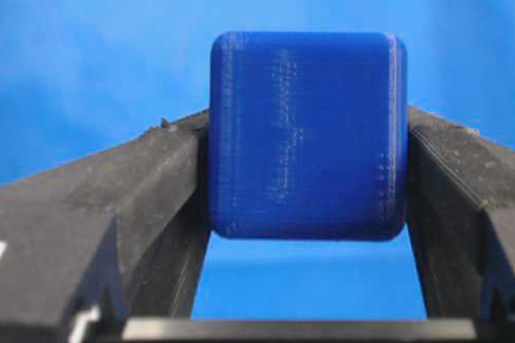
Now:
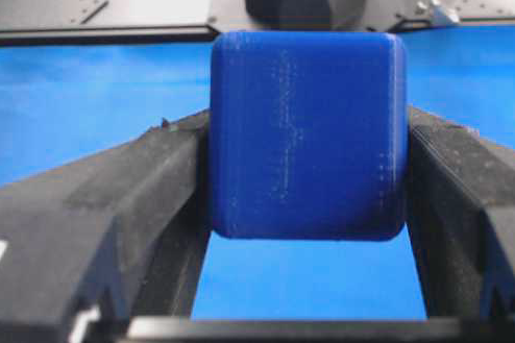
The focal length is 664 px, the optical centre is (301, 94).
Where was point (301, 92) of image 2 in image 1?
moved
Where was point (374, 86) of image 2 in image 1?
moved
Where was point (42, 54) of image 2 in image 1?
out of view
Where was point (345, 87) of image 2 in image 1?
moved
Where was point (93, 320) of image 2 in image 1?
on the gripper
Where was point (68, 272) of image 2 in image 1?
on the gripper
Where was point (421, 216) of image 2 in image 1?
on the gripper
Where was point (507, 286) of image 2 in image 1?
on the gripper
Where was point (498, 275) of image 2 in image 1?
on the gripper
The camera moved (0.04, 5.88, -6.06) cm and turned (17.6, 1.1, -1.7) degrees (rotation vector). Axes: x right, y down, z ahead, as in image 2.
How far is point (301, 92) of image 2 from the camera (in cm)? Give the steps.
Match in image 1: it moved, so can't triangulate
Depth by eye ≈ 13.1 cm
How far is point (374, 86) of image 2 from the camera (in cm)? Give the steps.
Match in image 1: it moved, so can't triangulate
Depth by eye ≈ 13.1 cm
